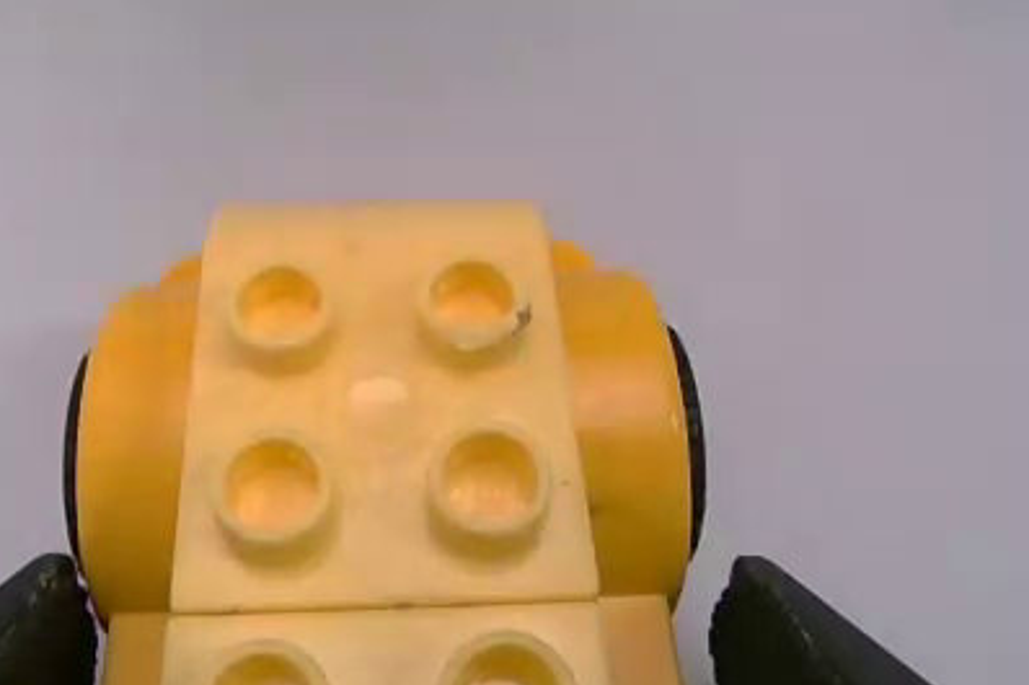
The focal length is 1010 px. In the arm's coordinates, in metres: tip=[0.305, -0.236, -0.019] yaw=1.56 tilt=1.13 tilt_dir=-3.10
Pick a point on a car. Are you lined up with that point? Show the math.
Car: at (381, 425)
Spot straight below the gripper: (394, 616)
Offset right in the picture ≈ 0.002 m
Offset up in the picture ≈ 0.009 m
Picture right, in the arm's axes = (cos(yaw), sin(yaw)) = (cos(1.56), sin(1.56)) = (0.011, 1.000)
Picture up, in the arm's axes = (-sin(yaw), cos(yaw)) = (-1.000, 0.011)
Move = offset right * picture right + offset up * picture up = 0.002 * (0.011, 1.000) + 0.009 * (-1.000, 0.011) = (-0.009, 0.002) m
Target = tip + move = (0.305, -0.236) + (-0.009, 0.002) = (0.296, -0.234) m
Distance to move = sqrt((-0.009)^2 + 0.002^2) = 0.009 m
Lined up (within 0.02 m)? 0.009 < 0.02, so yes
